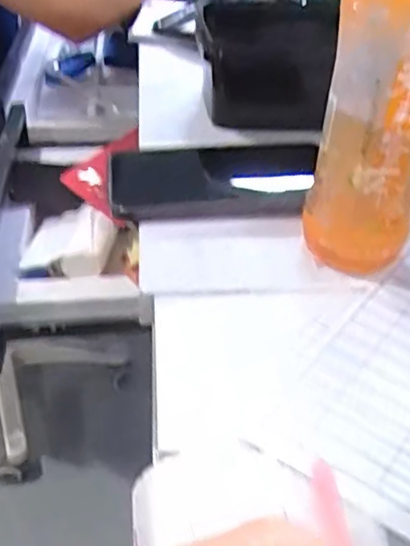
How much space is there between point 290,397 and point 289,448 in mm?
28

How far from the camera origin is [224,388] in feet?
1.010

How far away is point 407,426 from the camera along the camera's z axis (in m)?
0.294

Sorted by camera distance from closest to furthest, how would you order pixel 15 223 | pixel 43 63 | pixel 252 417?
pixel 252 417
pixel 15 223
pixel 43 63

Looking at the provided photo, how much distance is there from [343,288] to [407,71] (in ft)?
0.422

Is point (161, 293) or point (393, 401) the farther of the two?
point (161, 293)

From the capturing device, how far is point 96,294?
576 mm

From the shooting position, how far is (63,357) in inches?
52.98

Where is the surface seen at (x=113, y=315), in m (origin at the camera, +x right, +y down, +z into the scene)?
(-0.081, 0.037, 0.568)

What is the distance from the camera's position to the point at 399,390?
31.2 centimetres

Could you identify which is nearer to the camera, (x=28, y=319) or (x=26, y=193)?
(x=28, y=319)

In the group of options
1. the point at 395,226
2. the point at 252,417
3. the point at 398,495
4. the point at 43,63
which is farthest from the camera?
the point at 43,63

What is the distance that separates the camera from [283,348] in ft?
1.074

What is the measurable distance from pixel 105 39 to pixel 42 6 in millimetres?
244

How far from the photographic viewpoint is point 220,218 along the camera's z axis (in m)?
0.425

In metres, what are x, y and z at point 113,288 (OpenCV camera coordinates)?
(-0.083, 0.014, 0.576)

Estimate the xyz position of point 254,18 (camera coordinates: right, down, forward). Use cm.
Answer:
(4.5, -23.1, 56.5)

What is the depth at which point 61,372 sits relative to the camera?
138.1 cm

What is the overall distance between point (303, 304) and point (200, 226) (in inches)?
3.85

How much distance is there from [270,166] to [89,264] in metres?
0.190

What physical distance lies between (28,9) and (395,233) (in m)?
0.568

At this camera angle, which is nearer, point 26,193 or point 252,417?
point 252,417

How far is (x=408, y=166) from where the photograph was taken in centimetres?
34.0
